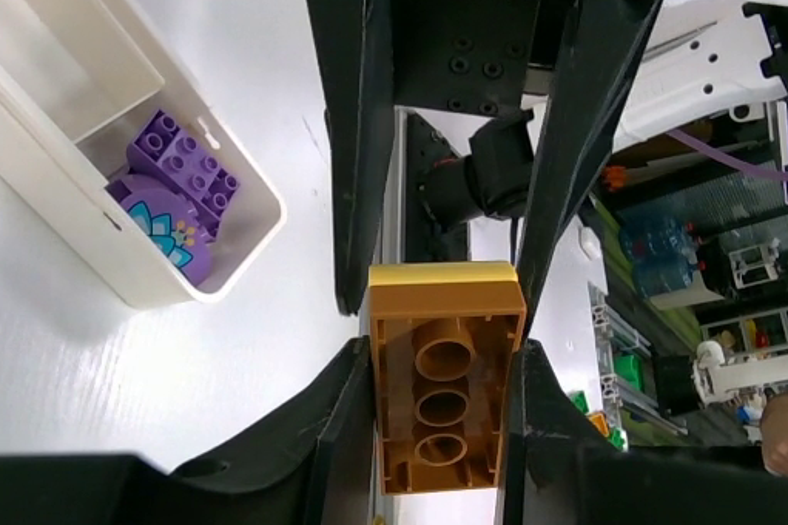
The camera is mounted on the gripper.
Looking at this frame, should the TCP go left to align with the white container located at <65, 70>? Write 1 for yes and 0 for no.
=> 1
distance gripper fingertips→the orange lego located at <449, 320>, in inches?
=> approximately 1.1 inches
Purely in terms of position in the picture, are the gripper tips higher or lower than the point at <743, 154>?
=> lower
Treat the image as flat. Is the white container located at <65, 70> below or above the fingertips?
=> above
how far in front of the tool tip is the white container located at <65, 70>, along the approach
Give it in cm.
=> approximately 22.8 centimeters
